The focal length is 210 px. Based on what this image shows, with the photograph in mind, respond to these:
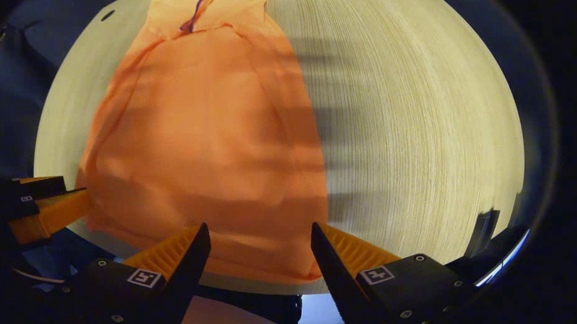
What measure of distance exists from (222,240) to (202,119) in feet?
0.457

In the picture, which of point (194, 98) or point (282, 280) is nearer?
point (282, 280)

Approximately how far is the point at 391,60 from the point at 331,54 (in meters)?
0.079

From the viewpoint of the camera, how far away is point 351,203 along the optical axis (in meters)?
0.178

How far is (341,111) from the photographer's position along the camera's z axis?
187mm

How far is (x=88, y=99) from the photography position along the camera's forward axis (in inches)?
7.49

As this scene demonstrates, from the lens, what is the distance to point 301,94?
18.9 cm

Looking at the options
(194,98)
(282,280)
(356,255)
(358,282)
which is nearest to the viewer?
(358,282)

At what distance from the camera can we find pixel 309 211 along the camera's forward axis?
17.6 cm

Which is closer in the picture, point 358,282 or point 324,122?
point 358,282

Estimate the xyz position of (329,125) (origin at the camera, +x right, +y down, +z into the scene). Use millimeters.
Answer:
(40, -38, 186)

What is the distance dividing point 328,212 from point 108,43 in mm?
495

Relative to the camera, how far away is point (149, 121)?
18.1 cm

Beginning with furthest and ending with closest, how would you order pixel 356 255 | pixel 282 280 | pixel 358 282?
pixel 282 280 > pixel 356 255 > pixel 358 282

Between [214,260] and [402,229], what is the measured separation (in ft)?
0.631

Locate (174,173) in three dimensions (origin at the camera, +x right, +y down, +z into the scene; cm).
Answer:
(-11.4, 1.5, 17.7)

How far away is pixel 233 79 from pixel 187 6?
20.9 centimetres

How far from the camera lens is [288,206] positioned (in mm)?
176

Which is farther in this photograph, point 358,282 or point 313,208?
point 313,208

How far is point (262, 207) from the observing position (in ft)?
0.574

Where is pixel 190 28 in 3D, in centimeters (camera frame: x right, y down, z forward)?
(-12.7, -20.8, 19.1)

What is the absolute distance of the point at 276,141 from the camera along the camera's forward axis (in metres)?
0.183

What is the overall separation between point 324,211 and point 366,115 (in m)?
0.112
